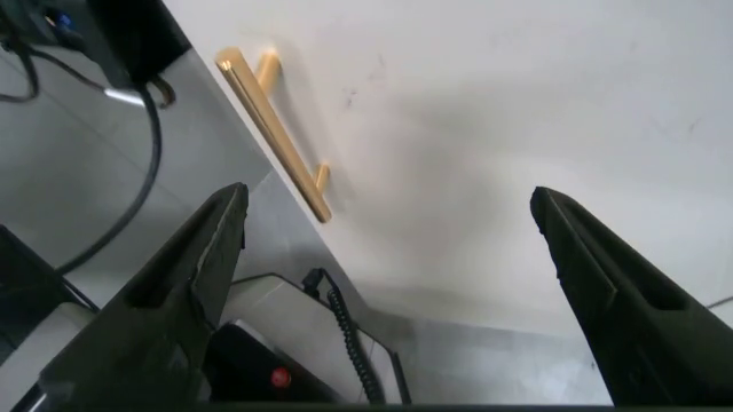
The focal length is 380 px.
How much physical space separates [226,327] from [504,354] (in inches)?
19.62

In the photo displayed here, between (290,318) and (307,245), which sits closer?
(290,318)

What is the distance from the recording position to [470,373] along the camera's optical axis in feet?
2.235

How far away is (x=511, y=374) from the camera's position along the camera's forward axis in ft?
2.163

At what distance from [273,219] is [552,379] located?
68.0cm

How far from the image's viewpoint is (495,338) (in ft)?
2.275

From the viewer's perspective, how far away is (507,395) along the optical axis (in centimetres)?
64.7

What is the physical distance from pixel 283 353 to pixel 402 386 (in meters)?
0.207

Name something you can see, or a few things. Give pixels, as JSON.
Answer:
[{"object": "handle", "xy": [275, 126]}]

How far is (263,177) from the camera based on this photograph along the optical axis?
977 millimetres

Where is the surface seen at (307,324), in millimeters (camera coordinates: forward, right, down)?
(632, -102, 202)

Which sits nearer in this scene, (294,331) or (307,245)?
(294,331)

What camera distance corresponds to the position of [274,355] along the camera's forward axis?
0.629 metres

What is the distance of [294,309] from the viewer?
64.2 centimetres

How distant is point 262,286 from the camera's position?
0.666 metres

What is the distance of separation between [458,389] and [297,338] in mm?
312

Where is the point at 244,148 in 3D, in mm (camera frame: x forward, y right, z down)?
(886, -292, -137)
